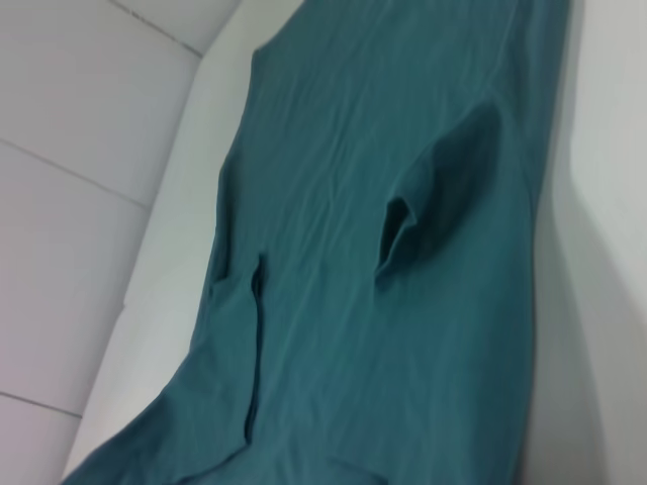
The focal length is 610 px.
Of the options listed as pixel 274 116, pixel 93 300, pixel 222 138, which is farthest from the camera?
pixel 93 300

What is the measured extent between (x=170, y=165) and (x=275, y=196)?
0.605 metres

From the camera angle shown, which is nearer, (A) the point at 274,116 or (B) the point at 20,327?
(A) the point at 274,116

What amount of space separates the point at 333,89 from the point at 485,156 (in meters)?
0.279

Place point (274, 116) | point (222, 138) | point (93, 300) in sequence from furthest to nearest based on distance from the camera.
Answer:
point (93, 300) > point (222, 138) > point (274, 116)

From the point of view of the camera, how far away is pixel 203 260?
2.382ft

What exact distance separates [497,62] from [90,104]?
3.178 ft

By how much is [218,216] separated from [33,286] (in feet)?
1.515

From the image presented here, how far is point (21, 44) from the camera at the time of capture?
43.50 inches

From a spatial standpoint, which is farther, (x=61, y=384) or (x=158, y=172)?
(x=158, y=172)

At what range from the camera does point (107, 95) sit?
1.180m

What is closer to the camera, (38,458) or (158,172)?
(38,458)

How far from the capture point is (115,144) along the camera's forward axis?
3.804 ft

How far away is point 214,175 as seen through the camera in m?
0.848

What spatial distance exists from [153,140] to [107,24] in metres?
0.249

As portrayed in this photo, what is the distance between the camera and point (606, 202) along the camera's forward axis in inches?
10.89

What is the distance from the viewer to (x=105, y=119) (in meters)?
1.162

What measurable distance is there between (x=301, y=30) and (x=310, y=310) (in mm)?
450

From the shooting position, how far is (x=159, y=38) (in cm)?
128.8

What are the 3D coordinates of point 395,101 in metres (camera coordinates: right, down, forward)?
(0.050, -0.109, 0.465)

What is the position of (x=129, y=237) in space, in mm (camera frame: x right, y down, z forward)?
(-361, -14, 1114)

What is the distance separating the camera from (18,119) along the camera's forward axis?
106.2 centimetres

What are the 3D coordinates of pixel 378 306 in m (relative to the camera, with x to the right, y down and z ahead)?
(0.029, 0.036, 0.362)
